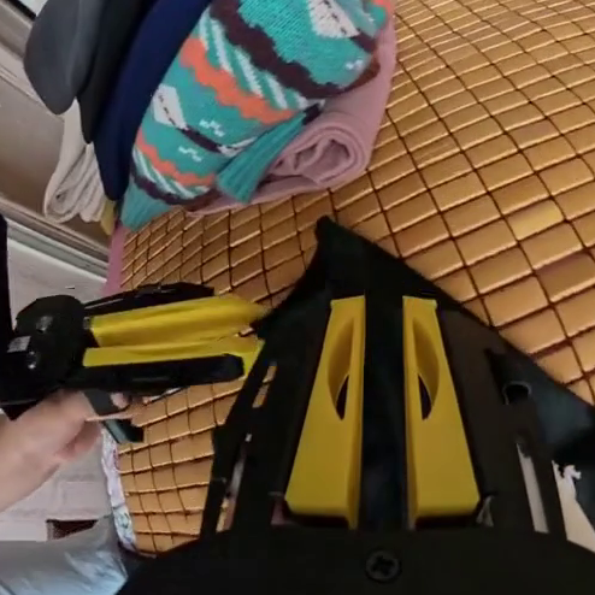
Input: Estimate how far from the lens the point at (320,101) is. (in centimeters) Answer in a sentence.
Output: The camera is separated from the point at (320,101) by 26.6 centimeters.
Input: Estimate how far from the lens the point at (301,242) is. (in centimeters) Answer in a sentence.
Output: The camera is separated from the point at (301,242) by 31.5 centimeters.
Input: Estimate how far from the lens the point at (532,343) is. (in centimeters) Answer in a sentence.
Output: The camera is separated from the point at (532,343) by 17.6 centimeters.
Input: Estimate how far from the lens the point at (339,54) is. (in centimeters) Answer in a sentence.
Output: The camera is separated from the point at (339,54) by 18.8 centimeters.
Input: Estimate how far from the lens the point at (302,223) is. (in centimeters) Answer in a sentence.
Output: The camera is separated from the point at (302,223) by 32.4 centimeters.
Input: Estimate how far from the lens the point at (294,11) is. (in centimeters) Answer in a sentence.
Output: The camera is separated from the point at (294,11) by 16.0 centimeters.
